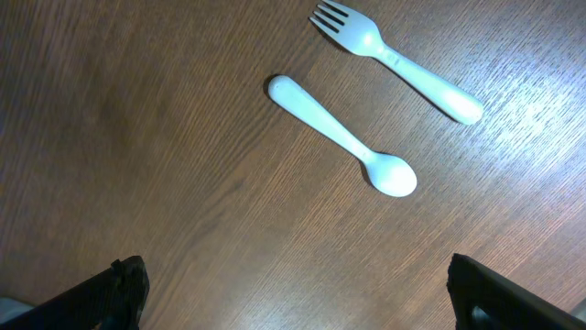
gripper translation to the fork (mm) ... right by 45, up by 70, forward by 167
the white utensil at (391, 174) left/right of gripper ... right
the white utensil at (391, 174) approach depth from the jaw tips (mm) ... 160
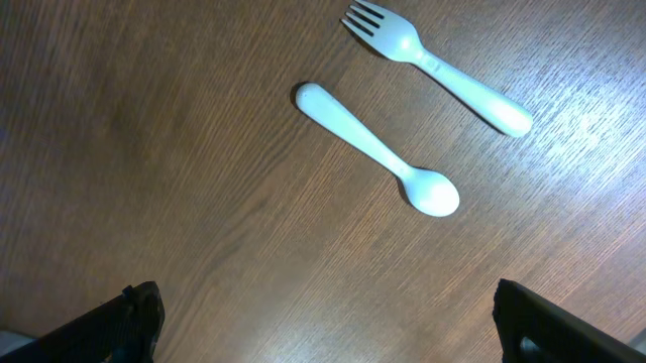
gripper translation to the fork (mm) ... right by 45, up by 70, forward by 167
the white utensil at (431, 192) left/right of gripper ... right
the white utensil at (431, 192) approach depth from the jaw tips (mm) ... 160
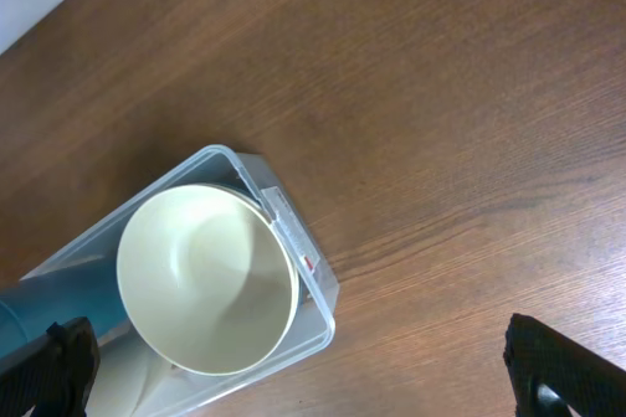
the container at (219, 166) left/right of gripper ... left
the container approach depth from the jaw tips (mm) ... 250
